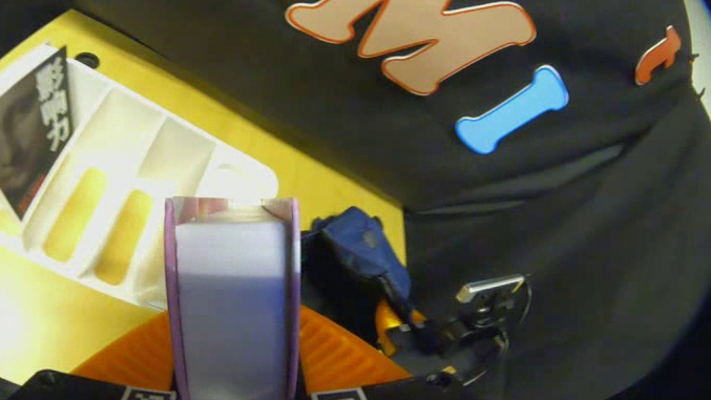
Distance from camera to the pale book near column 231, row 323: does it exceed 20 centimeters? Write 1 for yes and 0 for no.
0
Which is at a greater distance from the camera, the surface at column 126, row 120 or the dark book near column 21, row 124? Reply in plain English.
Between the surface at column 126, row 120 and the dark book near column 21, row 124, the object deeper in the scene is the surface at column 126, row 120.
Depth reading at the surface at column 493, row 90 (centimetres)? Round it. Reply in plain English.
The surface at column 493, row 90 sits 63 centimeters from the camera.
In this picture, how far from the camera is the surface at column 93, row 170 (centimetres)? Round it. Reply in plain English.
From the lens, the surface at column 93, row 170 is about 41 centimeters away.
Find the distance between the surface at column 120, row 66 and the camera. Give it in centimetres. Round it. Reply in plain English.
The distance between the camera and the surface at column 120, row 66 comes out to 52 centimeters.
What's the depth of the surface at column 80, row 18 in this frame (centimetres)? Round it. Reply in plain English.
The picture puts the surface at column 80, row 18 at a depth of 46 centimeters.
